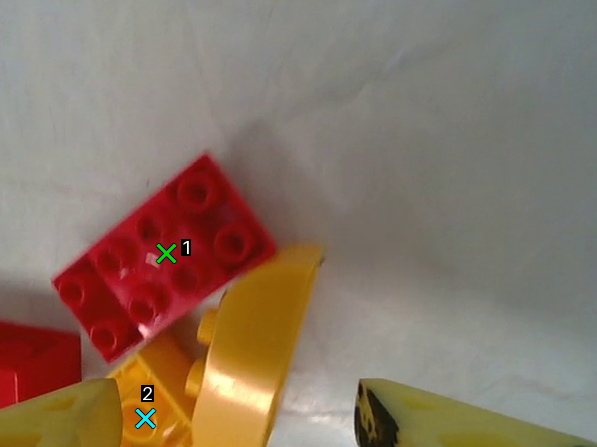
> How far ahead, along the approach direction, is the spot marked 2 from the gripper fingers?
3.1 cm
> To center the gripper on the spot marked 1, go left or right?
left
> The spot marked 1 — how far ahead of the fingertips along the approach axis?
4.4 cm
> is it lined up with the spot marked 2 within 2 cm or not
no
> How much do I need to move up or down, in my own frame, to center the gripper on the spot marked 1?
up 0.9 cm
